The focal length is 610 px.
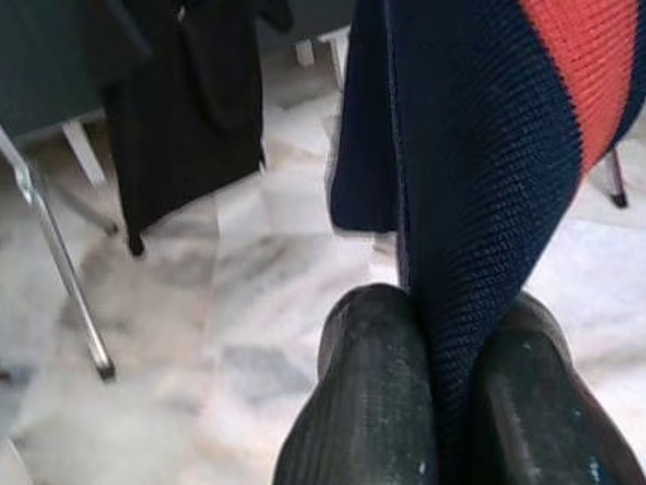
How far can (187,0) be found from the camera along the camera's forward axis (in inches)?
35.38

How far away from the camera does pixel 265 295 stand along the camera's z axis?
1.141m

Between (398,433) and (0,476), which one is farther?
(0,476)

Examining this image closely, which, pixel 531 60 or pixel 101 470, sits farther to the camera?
pixel 101 470

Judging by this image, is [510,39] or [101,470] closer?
[510,39]

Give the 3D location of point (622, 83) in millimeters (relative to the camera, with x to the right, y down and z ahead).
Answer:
(31, -17, 60)

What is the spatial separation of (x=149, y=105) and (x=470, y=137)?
925mm

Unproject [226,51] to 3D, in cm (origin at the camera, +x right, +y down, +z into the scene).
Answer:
(-14.9, -29.9, 99.2)

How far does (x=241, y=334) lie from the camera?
42.40 inches

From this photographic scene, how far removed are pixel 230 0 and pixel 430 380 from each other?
0.980 m

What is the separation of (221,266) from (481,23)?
1.179 metres

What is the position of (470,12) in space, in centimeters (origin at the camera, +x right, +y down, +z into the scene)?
(1.6, -2.5, 6.5)

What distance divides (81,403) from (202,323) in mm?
229

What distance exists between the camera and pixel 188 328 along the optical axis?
1113mm

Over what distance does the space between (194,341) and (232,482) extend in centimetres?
28.8

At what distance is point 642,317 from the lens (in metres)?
0.951

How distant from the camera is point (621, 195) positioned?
1.144 m

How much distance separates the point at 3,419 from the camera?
1.029 metres

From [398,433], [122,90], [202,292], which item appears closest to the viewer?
[398,433]

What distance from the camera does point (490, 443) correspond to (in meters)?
0.059

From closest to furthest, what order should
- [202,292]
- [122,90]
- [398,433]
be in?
1. [398,433]
2. [122,90]
3. [202,292]

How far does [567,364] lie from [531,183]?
20 mm

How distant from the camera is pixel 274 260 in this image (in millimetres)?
1209
